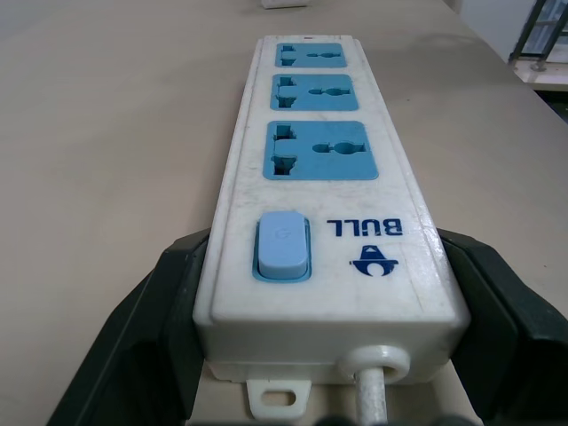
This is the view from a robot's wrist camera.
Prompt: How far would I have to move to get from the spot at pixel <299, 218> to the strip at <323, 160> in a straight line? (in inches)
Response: 1 in.

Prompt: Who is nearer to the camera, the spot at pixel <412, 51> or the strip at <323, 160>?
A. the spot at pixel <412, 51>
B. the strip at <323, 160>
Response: B.

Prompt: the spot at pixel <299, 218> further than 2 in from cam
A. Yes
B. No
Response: A.

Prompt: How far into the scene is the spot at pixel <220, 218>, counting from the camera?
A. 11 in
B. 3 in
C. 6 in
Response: B.

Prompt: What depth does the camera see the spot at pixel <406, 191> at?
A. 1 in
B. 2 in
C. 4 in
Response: C.

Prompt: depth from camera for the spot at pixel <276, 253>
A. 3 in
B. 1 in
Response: A.

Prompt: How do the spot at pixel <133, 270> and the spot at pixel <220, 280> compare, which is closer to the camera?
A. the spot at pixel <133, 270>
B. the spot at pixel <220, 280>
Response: B.

